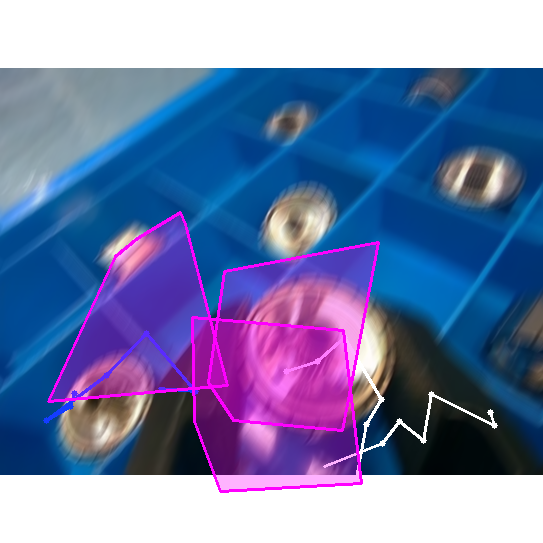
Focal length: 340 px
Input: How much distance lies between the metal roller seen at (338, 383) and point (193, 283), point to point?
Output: 9.5 centimetres
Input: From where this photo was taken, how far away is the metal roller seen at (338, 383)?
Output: 7.9 centimetres
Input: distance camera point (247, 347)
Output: 8.2 centimetres
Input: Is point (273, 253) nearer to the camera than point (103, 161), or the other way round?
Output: Point (273, 253)
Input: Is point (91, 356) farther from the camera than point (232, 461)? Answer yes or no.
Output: Yes
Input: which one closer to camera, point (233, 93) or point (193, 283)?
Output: Point (193, 283)
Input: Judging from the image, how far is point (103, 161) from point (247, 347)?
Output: 12.2 centimetres
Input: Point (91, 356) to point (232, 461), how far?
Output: 8.6 centimetres
